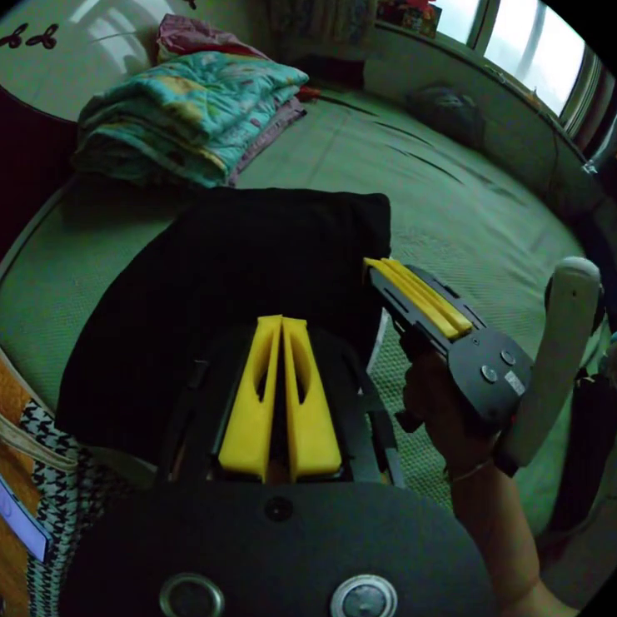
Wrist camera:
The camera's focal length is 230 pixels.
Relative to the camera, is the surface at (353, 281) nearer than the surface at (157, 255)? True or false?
False
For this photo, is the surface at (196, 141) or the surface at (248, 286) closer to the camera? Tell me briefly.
The surface at (248, 286) is closest.
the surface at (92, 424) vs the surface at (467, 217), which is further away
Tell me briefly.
The surface at (467, 217), by depth.
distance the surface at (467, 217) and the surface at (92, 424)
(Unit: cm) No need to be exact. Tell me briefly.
~72 centimetres
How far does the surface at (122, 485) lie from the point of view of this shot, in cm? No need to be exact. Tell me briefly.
Its depth is about 23 centimetres.
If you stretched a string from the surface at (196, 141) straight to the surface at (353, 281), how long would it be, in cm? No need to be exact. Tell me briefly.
Around 30 centimetres.
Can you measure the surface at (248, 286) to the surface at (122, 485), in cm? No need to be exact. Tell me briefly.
Approximately 39 centimetres.
